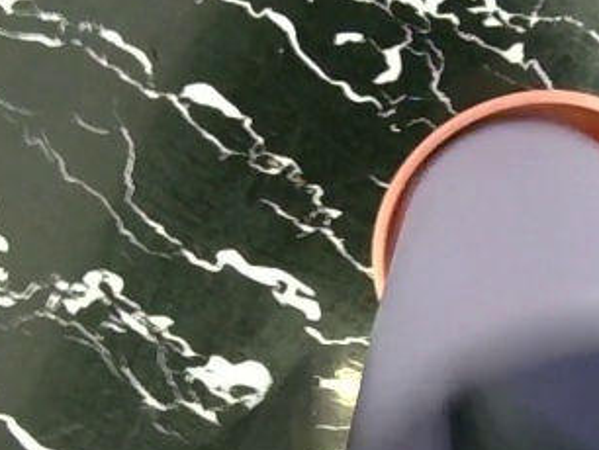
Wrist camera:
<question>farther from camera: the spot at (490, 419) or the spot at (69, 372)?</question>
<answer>the spot at (69, 372)</answer>
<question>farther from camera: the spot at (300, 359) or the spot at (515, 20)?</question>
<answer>the spot at (300, 359)</answer>
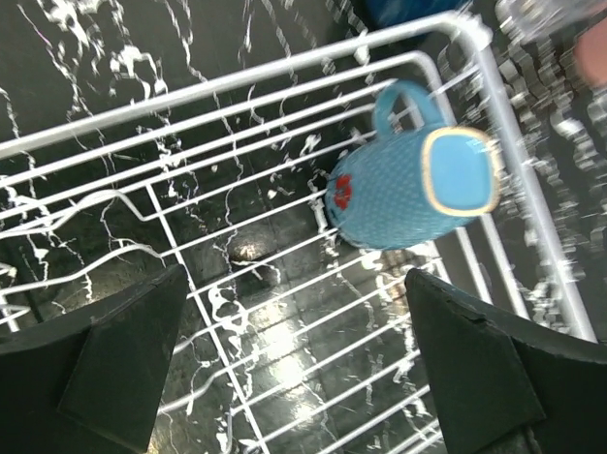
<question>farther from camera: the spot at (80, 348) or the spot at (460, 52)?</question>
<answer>the spot at (460, 52)</answer>
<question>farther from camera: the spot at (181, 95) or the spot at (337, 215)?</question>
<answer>the spot at (337, 215)</answer>
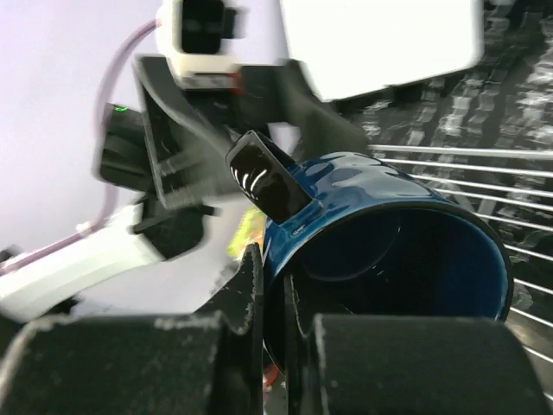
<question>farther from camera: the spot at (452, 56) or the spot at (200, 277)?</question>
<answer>the spot at (200, 277)</answer>
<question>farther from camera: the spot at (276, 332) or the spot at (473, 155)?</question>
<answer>the spot at (473, 155)</answer>
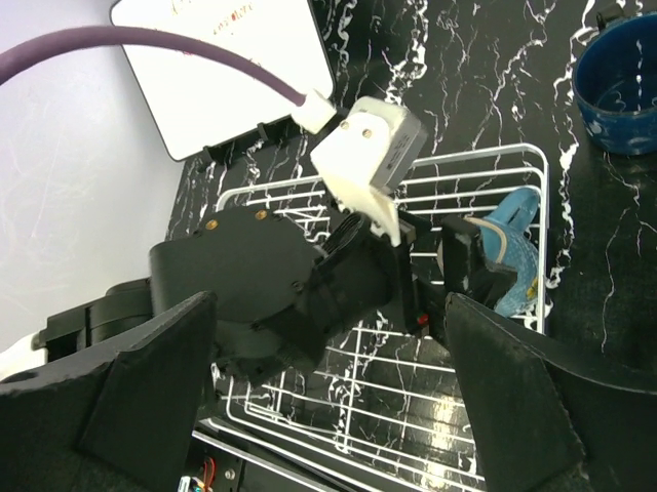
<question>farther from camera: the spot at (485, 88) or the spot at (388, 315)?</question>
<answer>the spot at (485, 88)</answer>
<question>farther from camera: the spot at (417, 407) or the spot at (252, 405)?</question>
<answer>the spot at (252, 405)</answer>
